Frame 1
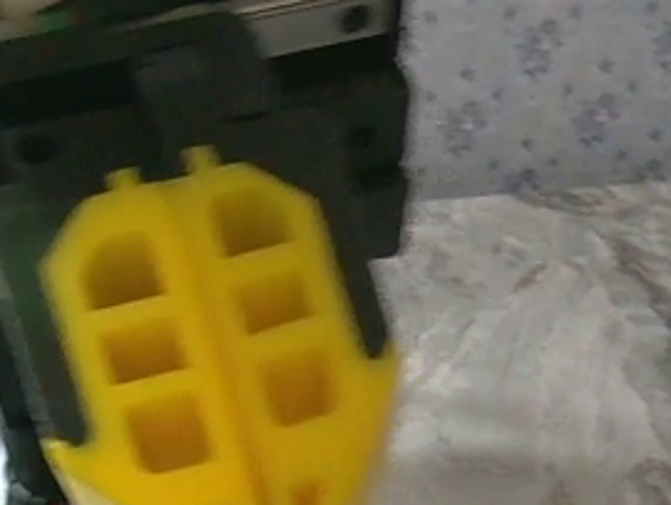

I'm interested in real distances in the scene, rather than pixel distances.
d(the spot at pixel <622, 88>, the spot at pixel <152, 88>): 72.0 cm
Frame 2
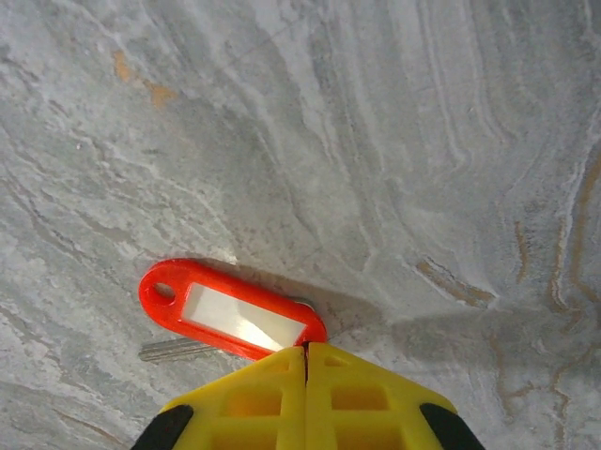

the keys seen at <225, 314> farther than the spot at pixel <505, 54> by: 3.2 cm
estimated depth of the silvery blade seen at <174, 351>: 10.4 cm
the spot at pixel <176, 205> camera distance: 7.9 cm
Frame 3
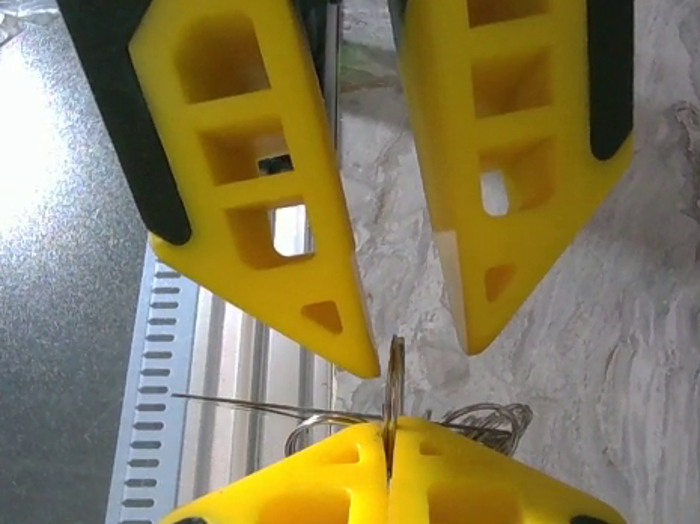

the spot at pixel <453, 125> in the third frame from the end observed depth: 80.4 cm
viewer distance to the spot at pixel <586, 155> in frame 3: 7.9 cm
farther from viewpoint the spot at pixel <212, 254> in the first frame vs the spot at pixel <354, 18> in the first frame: The spot at pixel <354, 18> in the first frame
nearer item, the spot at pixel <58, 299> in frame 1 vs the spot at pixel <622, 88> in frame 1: The spot at pixel <58, 299> in frame 1
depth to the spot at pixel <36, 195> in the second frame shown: 7.8 cm
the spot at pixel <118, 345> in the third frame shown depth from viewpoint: 39.2 cm
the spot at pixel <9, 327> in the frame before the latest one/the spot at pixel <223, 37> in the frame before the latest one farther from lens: The spot at pixel <9, 327> in the frame before the latest one
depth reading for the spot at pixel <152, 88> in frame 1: 14.8 cm
